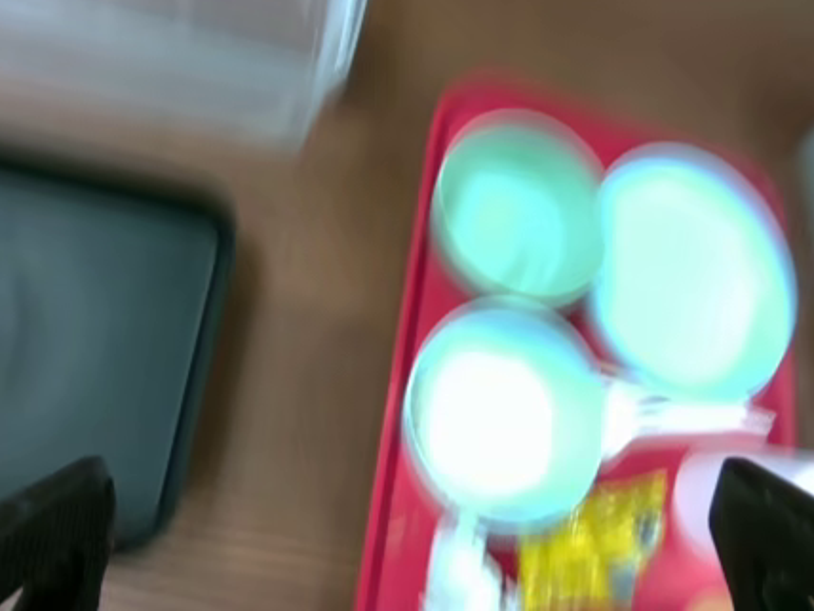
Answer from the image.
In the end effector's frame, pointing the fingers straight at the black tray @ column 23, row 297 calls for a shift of 20.0cm left and 7.7cm down.
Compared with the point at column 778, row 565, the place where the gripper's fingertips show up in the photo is higher.
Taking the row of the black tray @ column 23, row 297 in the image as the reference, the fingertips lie below it.
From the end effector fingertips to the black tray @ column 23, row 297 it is 29.3cm.
